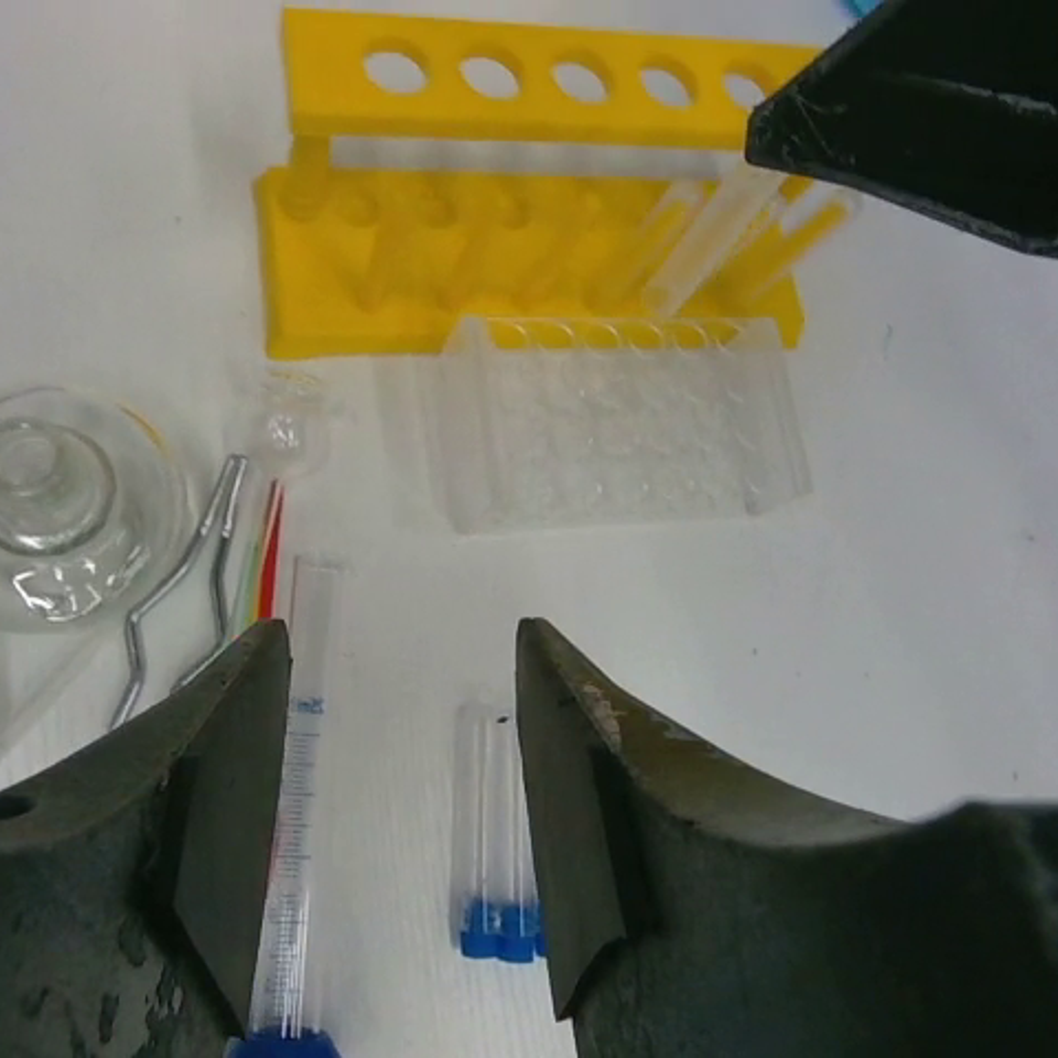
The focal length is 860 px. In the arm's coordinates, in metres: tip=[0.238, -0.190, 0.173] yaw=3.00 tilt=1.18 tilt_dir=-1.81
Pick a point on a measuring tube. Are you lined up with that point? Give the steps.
Measuring tube: pixel (283, 1023)
Going straight down, the gripper lands at: (294, 710)
Offset right in the image ≈ -0.001 m
Offset up in the image ≈ -0.099 m
Image right, in the arm's axes = (cos(yaw), sin(yaw)) = (cos(3.00), sin(3.00)) = (-0.990, 0.141)
Image up, in the arm's axes = (-sin(yaw), cos(yaw)) = (-0.141, -0.990)
Move = offset right * image right + offset up * image up = -0.001 * (-0.990, 0.141) + (-0.099) * (-0.141, -0.990) = (0.015, 0.098) m
Goal = tip + move = (0.238, -0.190) + (0.015, 0.098) = (0.253, -0.092) m
Distance to move = sqrt(0.015^2 + 0.098^2) = 0.099 m
Lined up (within 0.02 m)? 0.099 >= 0.02, so no
